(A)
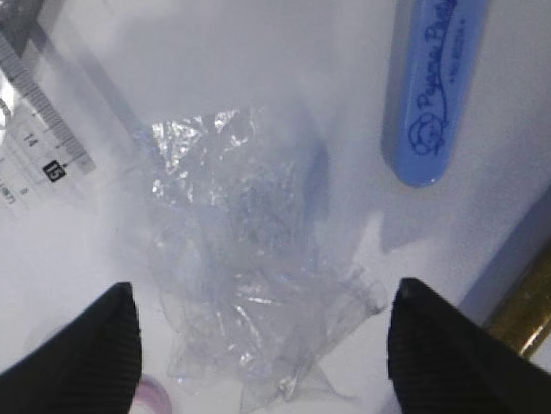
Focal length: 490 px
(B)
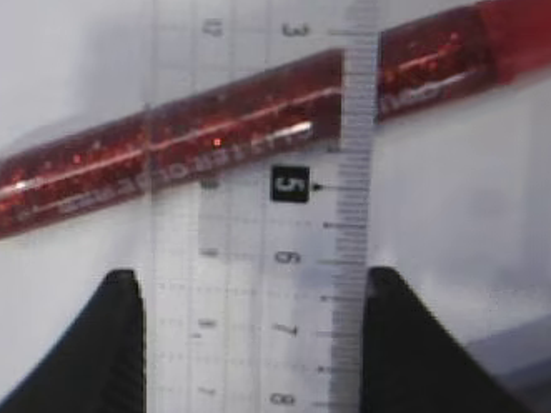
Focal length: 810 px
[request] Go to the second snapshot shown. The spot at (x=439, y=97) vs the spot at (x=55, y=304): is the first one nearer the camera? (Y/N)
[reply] Y.
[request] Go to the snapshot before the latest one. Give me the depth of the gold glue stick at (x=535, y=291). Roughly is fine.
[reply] 15 cm.
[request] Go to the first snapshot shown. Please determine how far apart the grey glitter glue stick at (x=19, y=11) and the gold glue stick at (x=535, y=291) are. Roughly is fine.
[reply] 16 cm.
